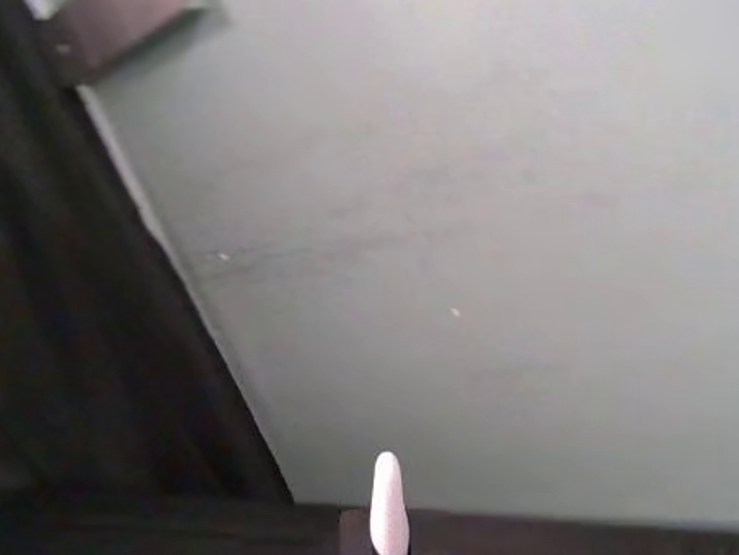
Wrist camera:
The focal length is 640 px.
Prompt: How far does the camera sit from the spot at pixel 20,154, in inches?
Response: Roughly 33.8 inches.

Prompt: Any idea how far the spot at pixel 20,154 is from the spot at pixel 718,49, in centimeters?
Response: Just about 83.2 centimeters.

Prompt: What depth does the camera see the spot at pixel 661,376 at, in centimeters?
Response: Looks like 70.6 centimeters.

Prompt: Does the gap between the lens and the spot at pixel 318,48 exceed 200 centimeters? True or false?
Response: false

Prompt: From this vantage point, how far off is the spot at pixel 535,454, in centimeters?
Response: Looks like 82.6 centimeters.

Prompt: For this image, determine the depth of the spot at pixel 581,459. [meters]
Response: About 0.798 meters.

